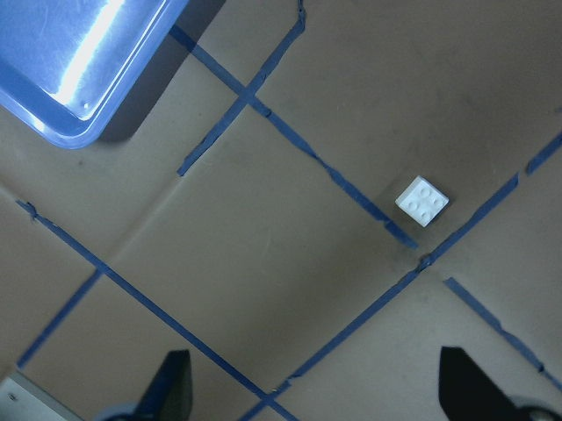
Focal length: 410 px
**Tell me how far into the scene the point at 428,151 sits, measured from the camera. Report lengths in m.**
0.373

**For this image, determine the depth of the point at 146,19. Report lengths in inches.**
14.3

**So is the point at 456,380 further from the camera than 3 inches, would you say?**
Yes.

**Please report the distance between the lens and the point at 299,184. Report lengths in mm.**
392

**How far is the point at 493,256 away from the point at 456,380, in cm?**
30.1

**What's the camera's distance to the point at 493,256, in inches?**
15.5

